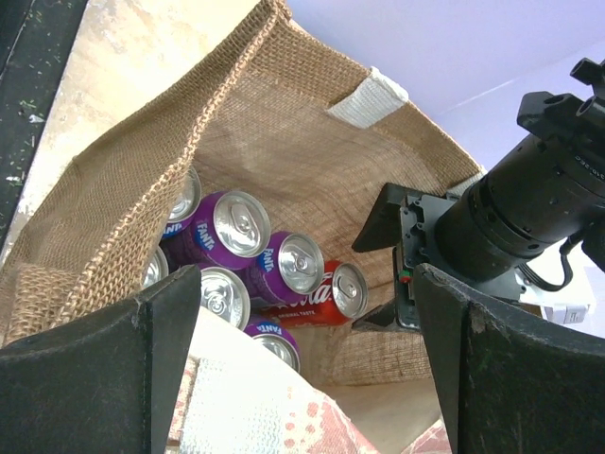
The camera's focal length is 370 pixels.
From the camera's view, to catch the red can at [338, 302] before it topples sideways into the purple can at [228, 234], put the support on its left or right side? left
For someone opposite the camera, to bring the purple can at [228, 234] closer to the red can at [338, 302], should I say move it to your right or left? left
